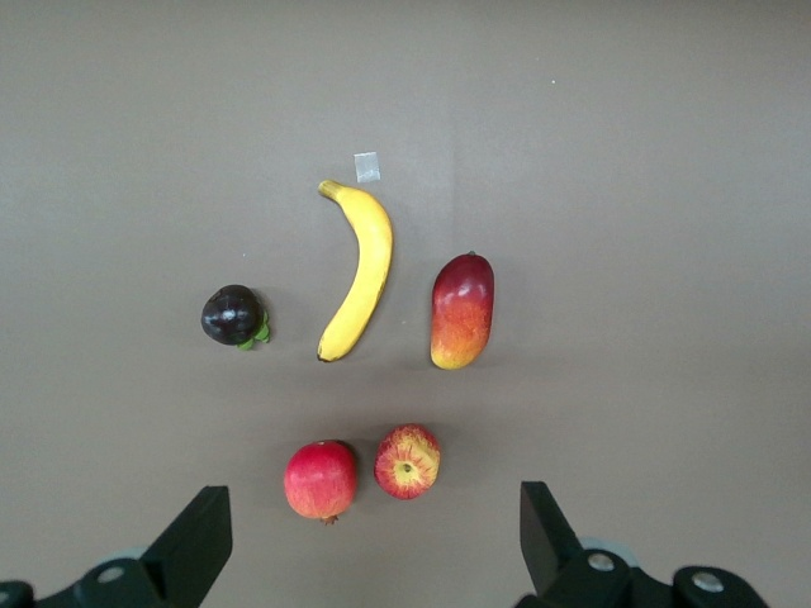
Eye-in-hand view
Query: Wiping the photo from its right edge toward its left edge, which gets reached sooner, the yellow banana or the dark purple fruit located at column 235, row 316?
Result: The yellow banana.
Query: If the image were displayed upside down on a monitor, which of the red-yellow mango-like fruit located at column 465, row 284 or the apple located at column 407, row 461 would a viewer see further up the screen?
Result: The apple.
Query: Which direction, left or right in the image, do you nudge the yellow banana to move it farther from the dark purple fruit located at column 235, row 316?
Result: Right.
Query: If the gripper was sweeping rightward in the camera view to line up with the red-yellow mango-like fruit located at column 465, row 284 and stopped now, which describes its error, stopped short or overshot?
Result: Stopped short.
